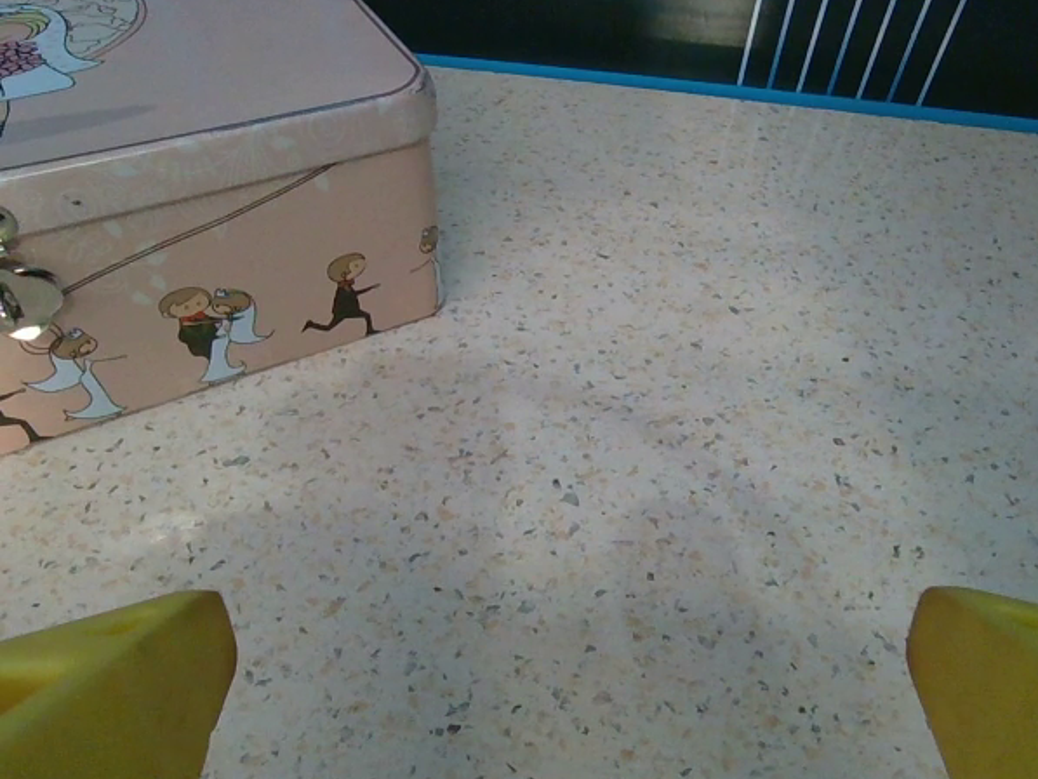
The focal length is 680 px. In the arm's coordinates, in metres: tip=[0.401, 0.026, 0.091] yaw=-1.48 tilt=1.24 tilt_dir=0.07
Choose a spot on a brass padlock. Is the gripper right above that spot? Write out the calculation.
Brass padlock: at (32, 298)
Going straight down, the gripper lands: below the picture
Error right in the picture ~ -0.133 m
Error up in the picture ~ 0.092 m
Picture right, in the arm's axes = (cos(yaw), sin(yaw)) = (cos(-1.48), sin(-1.48)) = (0.091, -0.996)
Picture up, in the arm's axes = (-sin(yaw), cos(yaw)) = (0.996, 0.091)
Move = error right * picture right + error up * picture up = -0.133 * (0.091, -0.996) + 0.092 * (0.996, 0.091) = (0.080, 0.141) m
Goal = tip + move = (0.401, 0.026) + (0.080, 0.141) = (0.481, 0.167) m
Distance to move = sqrt(0.080**2 + 0.141**2) = 0.162 m
Lined up (within 0.02 m)? 0.162 >= 0.02, so no
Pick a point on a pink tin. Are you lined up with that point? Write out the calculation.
Pink tin: at (218, 171)
Going straight down, the gripper lands: below the picture
Error right in the picture ~ -0.090 m
Error up in the picture ~ 0.119 m
Picture right, in the arm's axes = (cos(yaw), sin(yaw)) = (cos(-1.48), sin(-1.48)) = (0.091, -0.996)
Picture up, in the arm's axes = (-sin(yaw), cos(yaw)) = (0.996, 0.091)
Move = error right * picture right + error up * picture up = -0.090 * (0.091, -0.996) + 0.119 * (0.996, 0.091) = (0.110, 0.100) m
Goal = tip + move = (0.401, 0.026) + (0.110, 0.100) = (0.511, 0.126) m
Distance to move = sqrt(0.110**2 + 0.100**2) = 0.149 m
Lined up (within 0.02 m)? 0.149 >= 0.02, so no
